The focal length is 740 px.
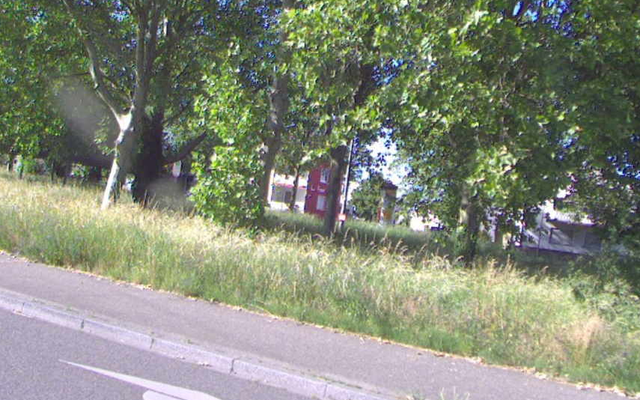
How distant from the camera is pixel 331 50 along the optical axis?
1033cm

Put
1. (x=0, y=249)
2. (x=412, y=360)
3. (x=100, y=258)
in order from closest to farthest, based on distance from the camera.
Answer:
1. (x=412, y=360)
2. (x=100, y=258)
3. (x=0, y=249)

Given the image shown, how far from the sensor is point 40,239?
40.9 feet

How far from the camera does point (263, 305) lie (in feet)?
32.5

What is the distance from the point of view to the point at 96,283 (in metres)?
10.5

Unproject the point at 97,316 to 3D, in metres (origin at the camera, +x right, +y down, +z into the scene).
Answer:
(-2.52, 1.27, 8.15)

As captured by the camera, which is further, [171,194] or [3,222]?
[171,194]

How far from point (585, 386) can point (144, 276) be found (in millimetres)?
6160

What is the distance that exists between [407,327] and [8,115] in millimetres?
33035

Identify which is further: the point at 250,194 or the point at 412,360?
the point at 250,194

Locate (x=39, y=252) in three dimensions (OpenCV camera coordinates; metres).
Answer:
(-4.66, 0.84, 11.86)

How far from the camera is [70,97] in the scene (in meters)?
35.8

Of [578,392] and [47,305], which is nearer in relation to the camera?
[578,392]

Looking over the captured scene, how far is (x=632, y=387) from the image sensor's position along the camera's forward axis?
776 cm

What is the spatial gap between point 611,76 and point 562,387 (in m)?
4.09

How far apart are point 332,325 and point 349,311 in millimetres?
270

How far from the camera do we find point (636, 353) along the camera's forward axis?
26.6 feet

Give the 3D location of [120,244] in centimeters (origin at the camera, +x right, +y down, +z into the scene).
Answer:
(-326, 70, 1179)

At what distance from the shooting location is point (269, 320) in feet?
30.3

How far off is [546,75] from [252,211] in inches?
349

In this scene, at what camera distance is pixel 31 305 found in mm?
8348

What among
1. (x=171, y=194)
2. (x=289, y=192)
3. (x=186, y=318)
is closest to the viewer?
(x=186, y=318)

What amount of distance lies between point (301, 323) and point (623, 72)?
5171mm
